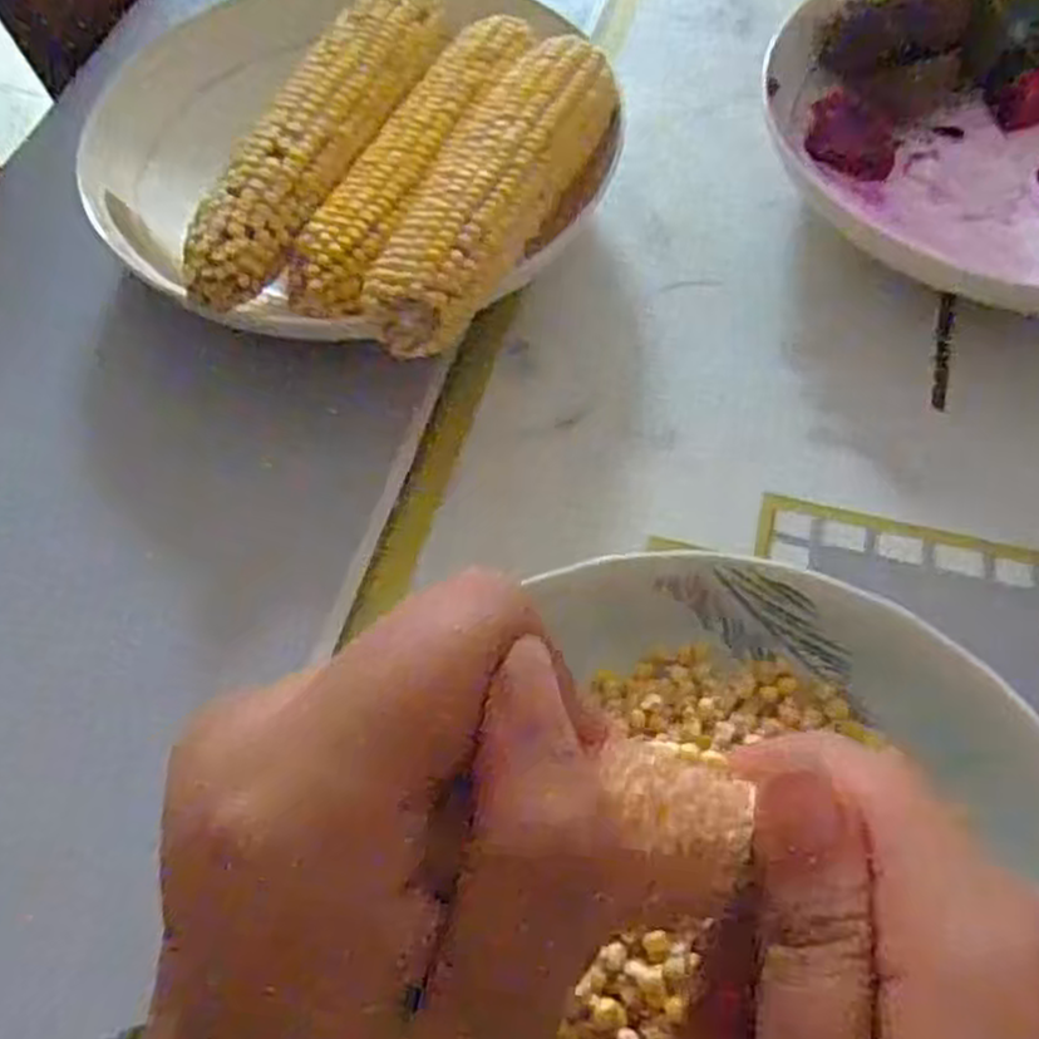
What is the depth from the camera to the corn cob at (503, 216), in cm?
33.1
